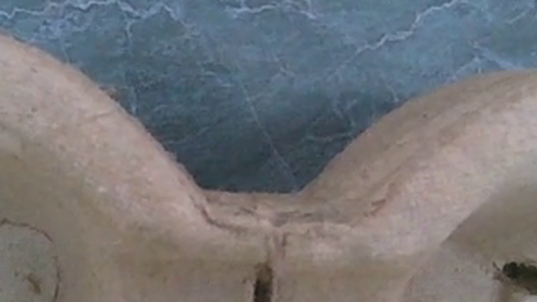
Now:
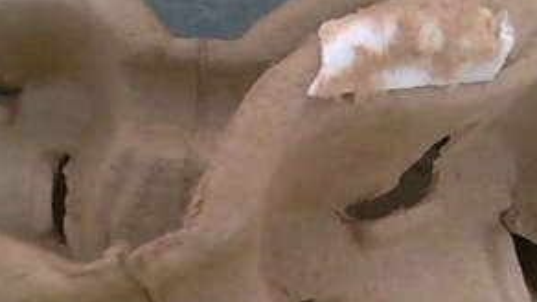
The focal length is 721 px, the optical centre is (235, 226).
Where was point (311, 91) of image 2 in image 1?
moved
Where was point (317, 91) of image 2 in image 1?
moved
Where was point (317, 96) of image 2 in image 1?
moved
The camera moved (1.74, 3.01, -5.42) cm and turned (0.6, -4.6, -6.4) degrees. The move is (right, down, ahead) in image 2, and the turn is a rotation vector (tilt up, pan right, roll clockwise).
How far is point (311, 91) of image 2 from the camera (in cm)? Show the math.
In image 1: it moved, so can't triangulate
Depth by eye ≈ 9.3 cm
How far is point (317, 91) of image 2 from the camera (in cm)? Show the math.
In image 1: it moved, so can't triangulate
Depth by eye ≈ 9.4 cm
